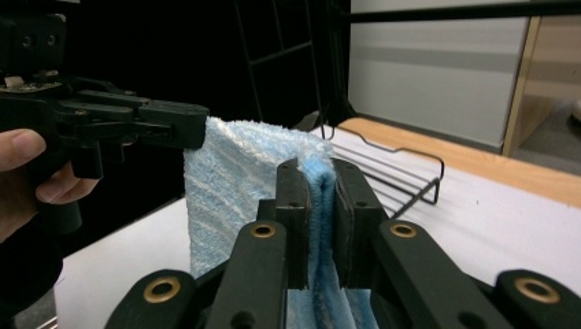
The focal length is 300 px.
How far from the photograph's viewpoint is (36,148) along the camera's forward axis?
16.1 cm

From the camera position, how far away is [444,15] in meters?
0.990

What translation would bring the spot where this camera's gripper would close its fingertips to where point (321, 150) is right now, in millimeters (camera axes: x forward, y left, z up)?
(4, -3, 12)

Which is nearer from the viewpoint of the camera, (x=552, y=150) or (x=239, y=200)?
(x=239, y=200)

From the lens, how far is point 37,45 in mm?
181

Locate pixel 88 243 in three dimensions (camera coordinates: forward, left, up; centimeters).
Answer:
(129.5, 88.3, -34.7)

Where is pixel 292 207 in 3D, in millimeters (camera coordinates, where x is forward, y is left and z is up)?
(76, -1, -11)

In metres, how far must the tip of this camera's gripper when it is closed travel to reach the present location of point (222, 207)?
0.082

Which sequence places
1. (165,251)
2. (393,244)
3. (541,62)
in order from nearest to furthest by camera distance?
(393,244)
(165,251)
(541,62)

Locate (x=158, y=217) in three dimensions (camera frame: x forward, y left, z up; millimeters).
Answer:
(453, 201, -81)

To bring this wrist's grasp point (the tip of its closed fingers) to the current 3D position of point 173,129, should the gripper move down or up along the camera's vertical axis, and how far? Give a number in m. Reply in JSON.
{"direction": "up", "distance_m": 0.028}

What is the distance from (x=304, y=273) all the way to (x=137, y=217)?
1.517 m

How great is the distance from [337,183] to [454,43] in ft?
4.849

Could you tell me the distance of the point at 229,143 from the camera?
168 millimetres

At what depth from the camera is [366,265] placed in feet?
0.259

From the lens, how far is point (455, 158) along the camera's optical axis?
1.561 feet

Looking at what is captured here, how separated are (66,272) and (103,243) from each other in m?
0.053

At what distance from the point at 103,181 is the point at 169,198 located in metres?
0.309

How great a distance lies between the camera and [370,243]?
0.251 feet

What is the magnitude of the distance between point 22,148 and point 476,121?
1.578m

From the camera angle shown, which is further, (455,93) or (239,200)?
(455,93)

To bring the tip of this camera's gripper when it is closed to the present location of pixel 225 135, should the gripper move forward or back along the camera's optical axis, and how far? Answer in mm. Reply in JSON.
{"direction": "forward", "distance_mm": 59}

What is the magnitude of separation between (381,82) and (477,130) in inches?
21.47

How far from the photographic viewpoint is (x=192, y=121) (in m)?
0.182

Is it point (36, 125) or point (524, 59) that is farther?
point (524, 59)

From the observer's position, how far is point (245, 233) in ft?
0.223

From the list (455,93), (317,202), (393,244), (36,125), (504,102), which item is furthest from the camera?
(455,93)
